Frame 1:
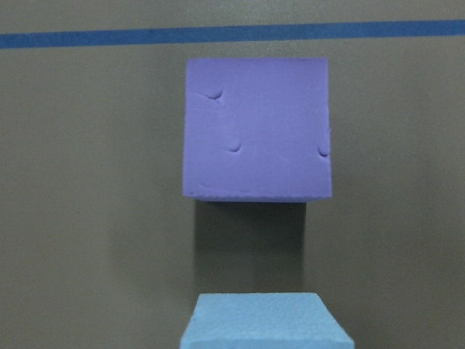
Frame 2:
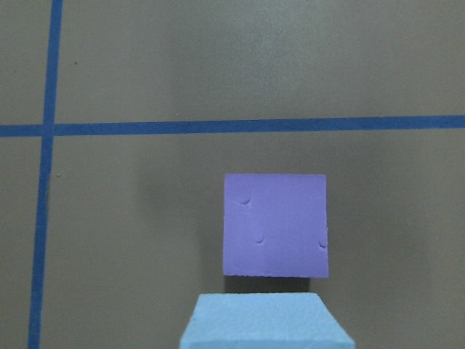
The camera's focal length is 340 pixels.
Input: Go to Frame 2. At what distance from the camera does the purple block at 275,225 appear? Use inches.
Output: about 7.8in
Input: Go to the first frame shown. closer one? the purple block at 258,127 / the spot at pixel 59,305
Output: the purple block at 258,127
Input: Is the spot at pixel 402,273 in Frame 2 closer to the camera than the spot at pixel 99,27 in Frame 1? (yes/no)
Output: no
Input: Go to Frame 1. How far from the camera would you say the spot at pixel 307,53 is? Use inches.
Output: about 8.1in
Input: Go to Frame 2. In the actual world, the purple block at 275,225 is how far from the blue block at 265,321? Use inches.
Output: about 2.8in
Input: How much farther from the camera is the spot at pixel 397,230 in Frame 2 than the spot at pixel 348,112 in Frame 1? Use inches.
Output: 2.0in
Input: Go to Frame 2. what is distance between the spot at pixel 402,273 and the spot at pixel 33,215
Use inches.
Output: about 11.5in
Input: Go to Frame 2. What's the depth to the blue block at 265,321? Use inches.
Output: about 5.3in
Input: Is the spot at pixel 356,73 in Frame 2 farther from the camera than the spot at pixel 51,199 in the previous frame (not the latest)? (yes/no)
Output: yes
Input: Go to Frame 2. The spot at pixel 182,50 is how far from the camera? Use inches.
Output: about 10.9in
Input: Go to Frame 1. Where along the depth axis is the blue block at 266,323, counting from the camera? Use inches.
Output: about 5.0in
